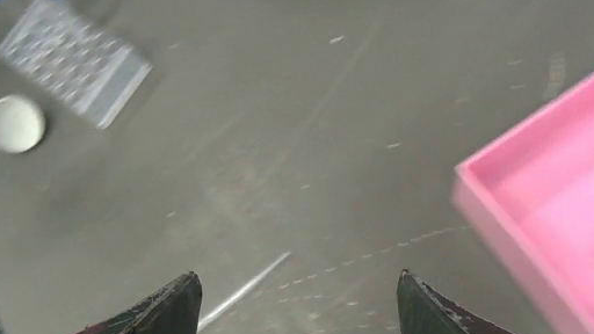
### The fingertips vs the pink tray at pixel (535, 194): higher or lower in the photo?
lower

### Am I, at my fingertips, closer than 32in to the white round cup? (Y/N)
Y

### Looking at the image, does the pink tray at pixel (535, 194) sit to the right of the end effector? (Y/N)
Y

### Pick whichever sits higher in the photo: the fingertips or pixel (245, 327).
the fingertips

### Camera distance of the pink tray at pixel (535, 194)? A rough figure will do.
13in

